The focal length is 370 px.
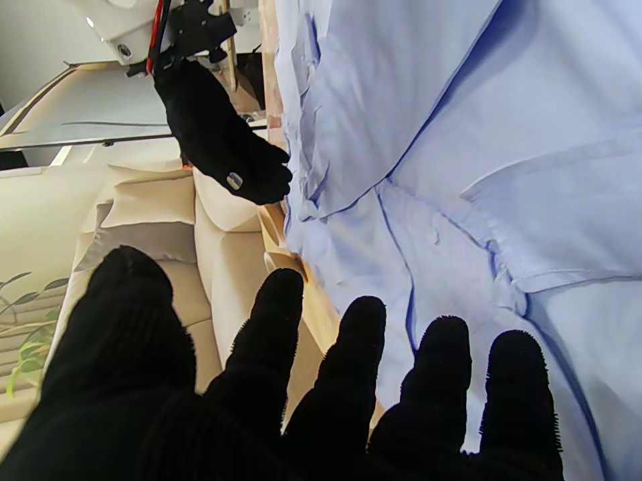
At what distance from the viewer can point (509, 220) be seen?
18.4 centimetres

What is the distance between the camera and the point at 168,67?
335 millimetres

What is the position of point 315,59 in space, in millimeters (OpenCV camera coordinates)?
(-7, -202, 410)

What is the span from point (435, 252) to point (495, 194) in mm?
67

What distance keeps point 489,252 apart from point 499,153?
5.1 cm

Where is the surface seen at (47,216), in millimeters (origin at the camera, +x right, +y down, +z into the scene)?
(-589, -51, 739)

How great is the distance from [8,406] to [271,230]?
1.615ft

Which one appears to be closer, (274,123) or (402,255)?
(402,255)

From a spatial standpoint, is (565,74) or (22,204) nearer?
(565,74)

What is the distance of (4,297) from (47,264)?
92mm

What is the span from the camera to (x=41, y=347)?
48.1cm

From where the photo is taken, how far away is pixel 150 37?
312 mm

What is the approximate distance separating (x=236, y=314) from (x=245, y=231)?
0.26m

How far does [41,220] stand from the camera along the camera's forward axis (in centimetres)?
72.9

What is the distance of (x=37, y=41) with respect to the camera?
98.42 inches

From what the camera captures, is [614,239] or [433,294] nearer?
[614,239]

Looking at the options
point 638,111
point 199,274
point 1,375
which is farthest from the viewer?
point 199,274

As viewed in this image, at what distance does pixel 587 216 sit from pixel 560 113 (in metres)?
0.04

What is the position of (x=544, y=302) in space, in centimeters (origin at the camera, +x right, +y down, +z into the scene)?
(10.0, 2.8, 17.2)

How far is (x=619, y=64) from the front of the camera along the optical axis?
128 mm

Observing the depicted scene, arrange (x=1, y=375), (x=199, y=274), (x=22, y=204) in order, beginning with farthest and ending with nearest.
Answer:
(x=22, y=204) > (x=199, y=274) > (x=1, y=375)

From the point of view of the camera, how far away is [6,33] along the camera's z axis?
8.022 ft

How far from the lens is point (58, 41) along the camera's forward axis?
8.254ft
